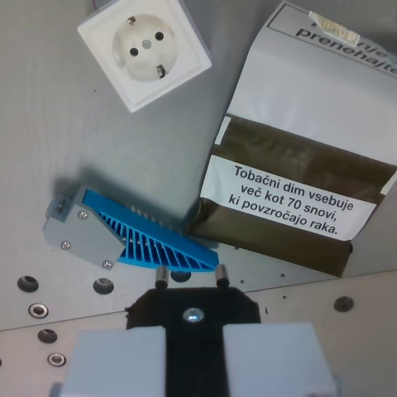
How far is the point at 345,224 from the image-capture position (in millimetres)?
414

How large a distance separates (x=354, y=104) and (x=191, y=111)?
0.118 meters

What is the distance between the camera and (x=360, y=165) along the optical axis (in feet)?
1.297

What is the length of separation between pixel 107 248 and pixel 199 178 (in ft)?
0.299

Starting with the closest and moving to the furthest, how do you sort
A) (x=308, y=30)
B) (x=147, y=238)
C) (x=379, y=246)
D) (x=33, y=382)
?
(x=308, y=30) → (x=147, y=238) → (x=379, y=246) → (x=33, y=382)

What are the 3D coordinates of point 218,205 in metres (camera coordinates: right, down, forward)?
(0.016, 0.006, 0.401)

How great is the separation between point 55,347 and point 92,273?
95 mm

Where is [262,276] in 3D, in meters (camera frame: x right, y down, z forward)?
(0.057, 0.070, 0.449)

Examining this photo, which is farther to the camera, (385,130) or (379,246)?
(379,246)

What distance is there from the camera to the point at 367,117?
375 mm

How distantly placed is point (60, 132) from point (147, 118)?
0.066 meters

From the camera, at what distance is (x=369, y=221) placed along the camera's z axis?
16.93 inches

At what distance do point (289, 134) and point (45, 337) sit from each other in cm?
29.1

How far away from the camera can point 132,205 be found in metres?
0.410

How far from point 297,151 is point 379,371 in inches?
10.45

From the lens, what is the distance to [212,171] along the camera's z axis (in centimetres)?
39.3

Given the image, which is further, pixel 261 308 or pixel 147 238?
pixel 261 308

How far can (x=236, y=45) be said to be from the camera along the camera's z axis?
359 mm

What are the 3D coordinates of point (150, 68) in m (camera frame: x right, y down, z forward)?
(-0.031, -0.084, 0.327)

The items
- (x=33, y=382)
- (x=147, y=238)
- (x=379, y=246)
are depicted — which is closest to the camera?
(x=147, y=238)

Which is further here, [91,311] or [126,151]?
[91,311]

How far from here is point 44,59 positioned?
0.356 m

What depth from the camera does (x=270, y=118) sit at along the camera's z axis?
1.226 ft
